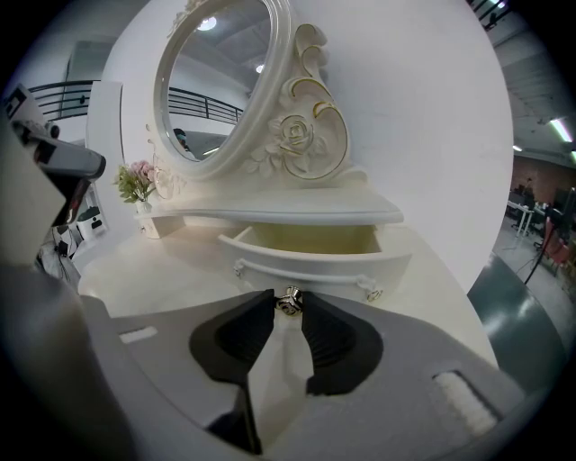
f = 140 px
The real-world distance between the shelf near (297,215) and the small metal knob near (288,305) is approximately 80 millimeters.
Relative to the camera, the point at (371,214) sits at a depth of 112 millimeters.
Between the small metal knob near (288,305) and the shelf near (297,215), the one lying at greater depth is the shelf.
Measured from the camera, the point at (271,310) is 96 millimeters away.
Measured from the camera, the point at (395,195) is 228 millimeters away.
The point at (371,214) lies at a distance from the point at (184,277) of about 264 millimeters.
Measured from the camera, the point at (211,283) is 165 millimeters away.
